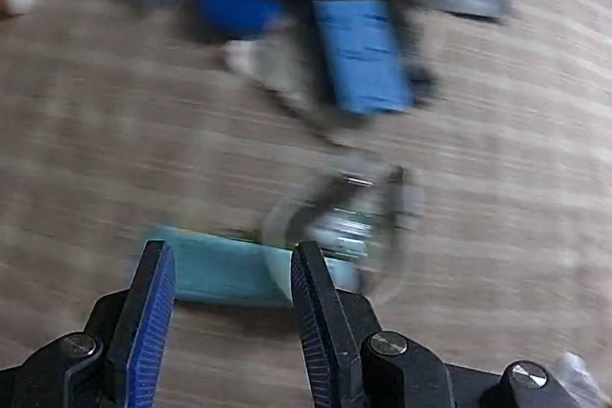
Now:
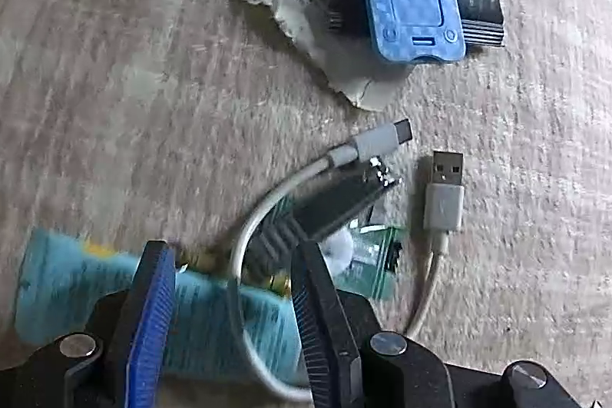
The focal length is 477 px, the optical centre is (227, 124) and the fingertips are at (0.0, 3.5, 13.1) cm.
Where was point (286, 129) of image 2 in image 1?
[295, 160]
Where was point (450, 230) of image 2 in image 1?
[410, 215]
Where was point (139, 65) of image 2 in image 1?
[207, 129]
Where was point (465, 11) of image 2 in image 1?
[410, 78]
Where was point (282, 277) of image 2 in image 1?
[293, 259]
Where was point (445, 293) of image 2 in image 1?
[411, 258]
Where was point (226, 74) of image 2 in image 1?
[258, 132]
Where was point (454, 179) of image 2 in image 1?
[409, 183]
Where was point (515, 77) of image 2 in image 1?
[451, 117]
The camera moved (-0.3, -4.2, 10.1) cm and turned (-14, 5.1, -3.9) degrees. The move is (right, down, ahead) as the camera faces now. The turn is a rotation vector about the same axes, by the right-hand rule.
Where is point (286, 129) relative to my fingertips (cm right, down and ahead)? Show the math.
Match in image 1: (295, 160)
Lens distortion: small
Without the rotation = (295, 160) rotated by (14, -5.1, 3.9) degrees = (254, 46)
Parallax in y = 46 − 129 = -83 px
Pixels from centre = 46 − 124 = -78 px
Depth = (focal length × move down − pixels from centre × move ahead) / parallax = (477 × (-4.2) − (-78) × 10.1) / (-83) = (-2003.4 − (-787.8)) / (-83) = -1215.6 / (-83) = 14.6 cm
Right of the camera = (x − centre x) × depth / focal length = (286 − 227) × 14.6 / 477 = 1.8 cm
Down from the camera = (y − centre y) × depth / focal length = (129 − 124) × 14.6 / 477 = 0.2 cm
From the fingertips = (right, down, depth) − fingertips = (1.8, 0.2, 14.6) − (0.0, 3.5, 13.1) = (1.8, -3.3, 1.5) cm
Would closing now pinch that exact spot? no
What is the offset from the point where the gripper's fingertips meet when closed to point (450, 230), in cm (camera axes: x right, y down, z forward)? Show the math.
Match in image 1: (410, 215)
Lens distortion: noticeable, but triangulation still works here
Without the rotation = (410, 215) rotated by (14, -5.1, 3.9) degrees = (357, 107)
Parallax in y = 107 − 230 = -123 px
Pixels from centre = 107 − 124 = -17 px
Depth = (focal length × move down − pixels from centre × move ahead) / parallax = (477 × (-4.2) − (-17) × 10.1) / (-123) = (-2003.4 − (-171.7)) / (-123) = -1831.7 / (-123) = 14.9 cm
Right of the camera ≈ 7.7 cm
Down from the camera ≈ 3.6 cm
From the fingertips = (right, down, depth) − fingertips = (7.7, 3.6, 14.9) − (0.0, 3.5, 13.1) = (7.7, 0.1, 1.8) cm
Would closing now pinch that exact spot? no
